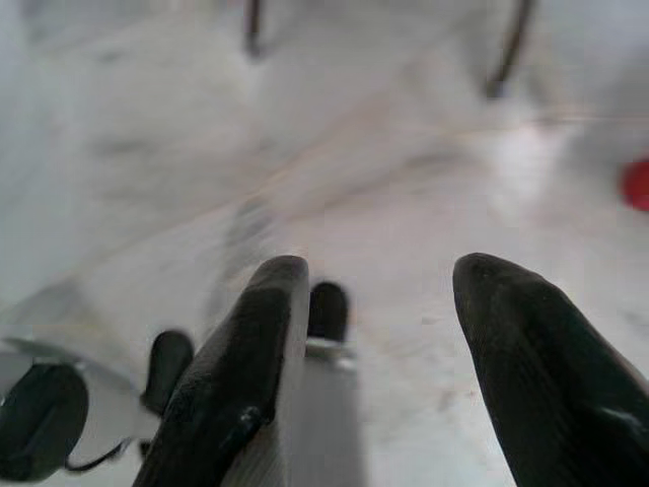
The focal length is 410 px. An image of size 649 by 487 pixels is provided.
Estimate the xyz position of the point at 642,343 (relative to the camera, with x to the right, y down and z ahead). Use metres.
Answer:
(0.466, 0.151, 0.596)

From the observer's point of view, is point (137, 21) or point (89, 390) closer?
point (89, 390)

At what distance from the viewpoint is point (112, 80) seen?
2.659 ft

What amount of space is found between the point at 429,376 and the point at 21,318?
2.162 feet

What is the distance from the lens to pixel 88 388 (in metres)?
0.342

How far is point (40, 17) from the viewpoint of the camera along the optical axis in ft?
2.743

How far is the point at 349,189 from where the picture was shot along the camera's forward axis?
2.092 ft

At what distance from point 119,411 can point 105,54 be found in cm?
73.5

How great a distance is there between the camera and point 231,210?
650mm

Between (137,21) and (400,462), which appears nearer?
(400,462)

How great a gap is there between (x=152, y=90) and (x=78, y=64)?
18.1 cm

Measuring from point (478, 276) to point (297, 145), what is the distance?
601 mm

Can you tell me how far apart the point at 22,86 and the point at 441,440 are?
101.9 cm

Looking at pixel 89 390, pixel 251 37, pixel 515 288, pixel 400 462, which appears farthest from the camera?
pixel 251 37

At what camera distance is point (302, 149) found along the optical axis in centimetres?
65.9

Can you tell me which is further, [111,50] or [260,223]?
[111,50]

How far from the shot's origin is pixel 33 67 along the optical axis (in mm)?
829

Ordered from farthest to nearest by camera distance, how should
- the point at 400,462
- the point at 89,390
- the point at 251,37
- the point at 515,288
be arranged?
the point at 251,37 > the point at 400,462 > the point at 89,390 > the point at 515,288

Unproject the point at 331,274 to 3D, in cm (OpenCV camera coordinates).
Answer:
(0.9, 5.3, 62.5)

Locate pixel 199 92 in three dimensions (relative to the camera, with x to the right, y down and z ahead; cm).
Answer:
(-23.4, -27.4, 75.6)

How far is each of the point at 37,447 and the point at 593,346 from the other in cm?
35.3

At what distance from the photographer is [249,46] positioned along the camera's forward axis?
752 millimetres

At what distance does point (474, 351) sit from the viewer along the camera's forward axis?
90 mm
